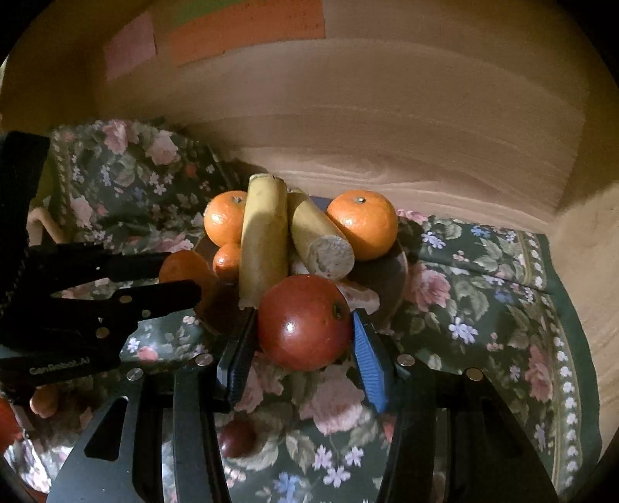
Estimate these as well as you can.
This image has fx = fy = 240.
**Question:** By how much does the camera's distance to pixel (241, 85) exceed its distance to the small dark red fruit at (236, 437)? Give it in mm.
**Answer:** 109 millimetres

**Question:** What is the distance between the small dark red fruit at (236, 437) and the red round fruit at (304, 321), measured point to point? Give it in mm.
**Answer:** 94 millimetres

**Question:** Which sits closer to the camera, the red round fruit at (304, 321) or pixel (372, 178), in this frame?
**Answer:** the red round fruit at (304, 321)

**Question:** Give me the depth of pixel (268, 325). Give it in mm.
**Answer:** 105 millimetres

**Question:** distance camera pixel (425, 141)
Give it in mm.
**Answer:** 208 millimetres

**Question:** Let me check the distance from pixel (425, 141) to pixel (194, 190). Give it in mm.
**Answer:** 274 millimetres

